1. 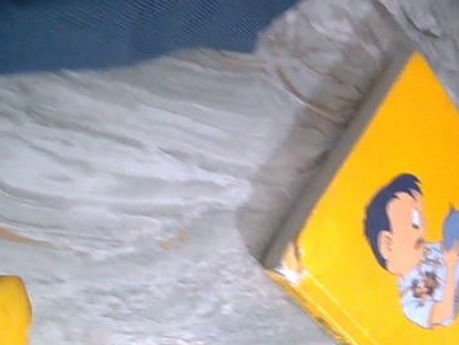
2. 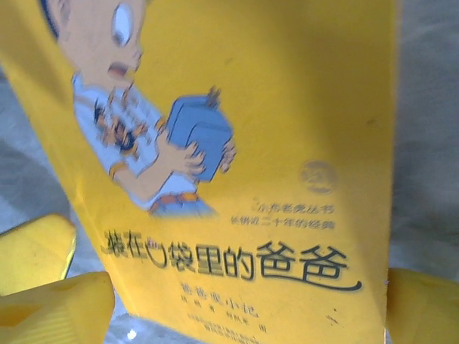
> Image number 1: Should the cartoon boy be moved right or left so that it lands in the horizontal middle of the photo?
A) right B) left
B
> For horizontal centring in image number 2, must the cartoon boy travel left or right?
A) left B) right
B
